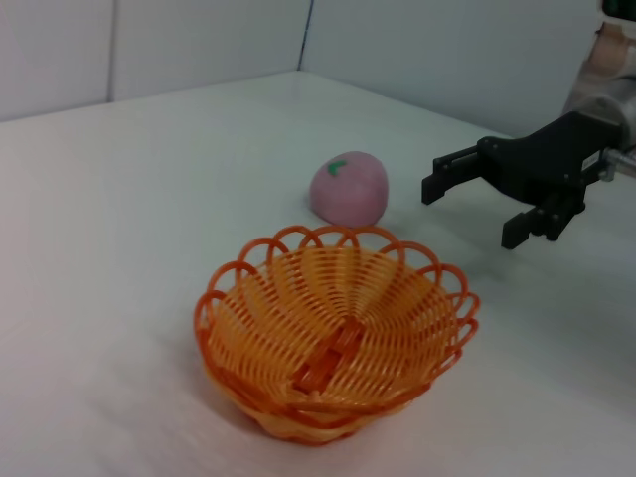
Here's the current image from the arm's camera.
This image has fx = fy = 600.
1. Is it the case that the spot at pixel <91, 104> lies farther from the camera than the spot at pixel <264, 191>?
yep
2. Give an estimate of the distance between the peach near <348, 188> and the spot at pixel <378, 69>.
0.458 metres
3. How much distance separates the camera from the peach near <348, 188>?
0.449 metres
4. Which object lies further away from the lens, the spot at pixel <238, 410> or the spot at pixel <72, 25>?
the spot at pixel <72, 25>
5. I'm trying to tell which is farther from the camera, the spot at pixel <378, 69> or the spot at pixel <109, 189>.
the spot at pixel <378, 69>
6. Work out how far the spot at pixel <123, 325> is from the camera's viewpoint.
0.311 metres
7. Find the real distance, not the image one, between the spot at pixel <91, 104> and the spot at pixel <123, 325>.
0.349 metres
